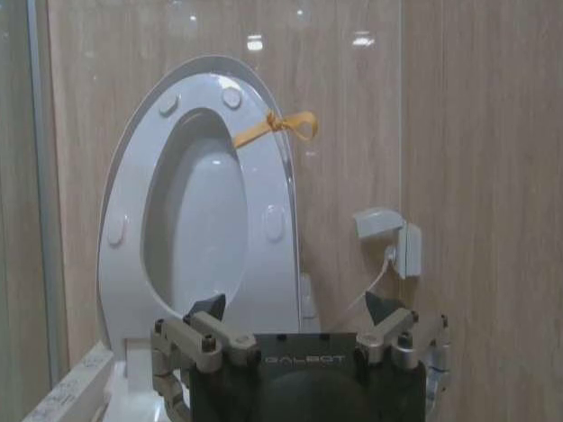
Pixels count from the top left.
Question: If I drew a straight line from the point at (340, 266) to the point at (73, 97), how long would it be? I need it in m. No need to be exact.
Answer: Approx. 0.89 meters

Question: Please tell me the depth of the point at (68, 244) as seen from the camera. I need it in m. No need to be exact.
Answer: Approx. 0.88 meters

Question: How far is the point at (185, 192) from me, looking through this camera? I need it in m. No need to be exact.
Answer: Approx. 0.62 meters

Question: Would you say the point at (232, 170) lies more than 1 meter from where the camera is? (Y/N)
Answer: N

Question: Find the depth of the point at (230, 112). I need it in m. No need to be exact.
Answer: Approx. 0.57 meters

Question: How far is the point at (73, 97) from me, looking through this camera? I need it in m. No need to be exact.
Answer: Approx. 0.90 meters

